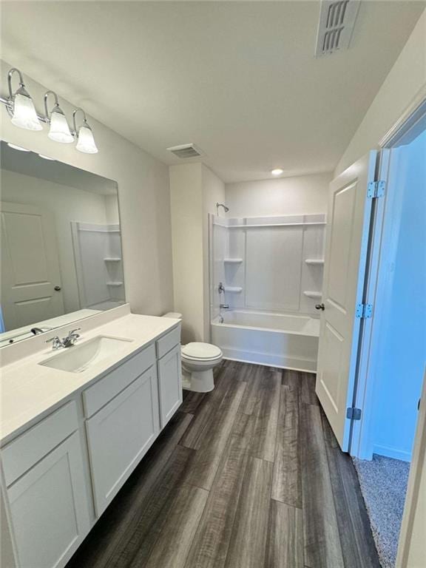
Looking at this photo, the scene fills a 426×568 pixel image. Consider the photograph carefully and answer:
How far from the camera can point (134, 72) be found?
127cm

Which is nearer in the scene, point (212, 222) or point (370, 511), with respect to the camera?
point (370, 511)

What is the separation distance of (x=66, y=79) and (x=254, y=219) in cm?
257

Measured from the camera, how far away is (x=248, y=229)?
351 centimetres

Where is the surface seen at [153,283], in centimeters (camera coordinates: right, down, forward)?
(-64, 0, 249)

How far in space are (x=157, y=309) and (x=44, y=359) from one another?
136cm

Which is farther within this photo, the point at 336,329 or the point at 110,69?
the point at 336,329

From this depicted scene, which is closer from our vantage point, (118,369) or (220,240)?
(118,369)

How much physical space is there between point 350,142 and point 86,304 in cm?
262

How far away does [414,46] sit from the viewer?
1.02 meters

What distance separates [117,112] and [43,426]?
190cm

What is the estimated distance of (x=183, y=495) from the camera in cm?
138

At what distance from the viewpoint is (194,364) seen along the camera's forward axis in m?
2.24

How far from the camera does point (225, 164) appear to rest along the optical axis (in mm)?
2670

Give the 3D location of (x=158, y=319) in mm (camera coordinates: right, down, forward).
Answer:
(-457, 295, 1951)

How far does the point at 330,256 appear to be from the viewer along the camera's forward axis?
2.01 meters

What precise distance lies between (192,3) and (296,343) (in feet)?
9.10

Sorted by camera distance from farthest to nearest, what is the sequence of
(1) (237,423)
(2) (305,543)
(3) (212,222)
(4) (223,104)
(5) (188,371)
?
1. (3) (212,222)
2. (5) (188,371)
3. (1) (237,423)
4. (4) (223,104)
5. (2) (305,543)

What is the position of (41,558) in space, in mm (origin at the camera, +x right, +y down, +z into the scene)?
(-649, 1037, 876)

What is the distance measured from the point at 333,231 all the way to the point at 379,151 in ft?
2.29

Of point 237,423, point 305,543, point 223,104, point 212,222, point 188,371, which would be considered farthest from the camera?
point 212,222

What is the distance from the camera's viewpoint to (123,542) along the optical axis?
1157 mm

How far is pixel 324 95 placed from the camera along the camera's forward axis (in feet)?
4.80
